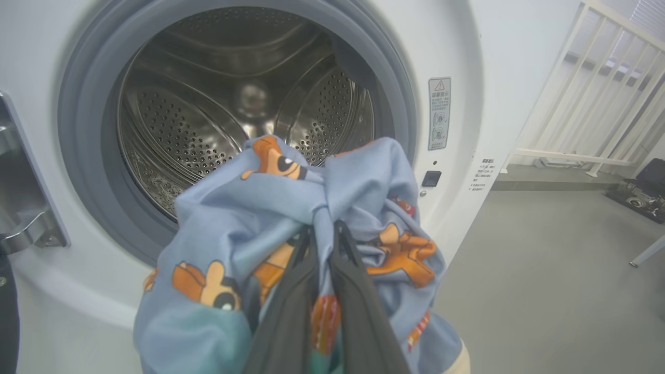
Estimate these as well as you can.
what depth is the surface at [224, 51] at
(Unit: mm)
424mm
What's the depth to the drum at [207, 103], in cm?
47.6cm
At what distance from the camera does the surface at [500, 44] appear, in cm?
22.3cm
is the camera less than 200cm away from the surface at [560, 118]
yep
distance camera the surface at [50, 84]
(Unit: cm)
15.7cm
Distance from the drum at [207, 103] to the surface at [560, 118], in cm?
157.6cm
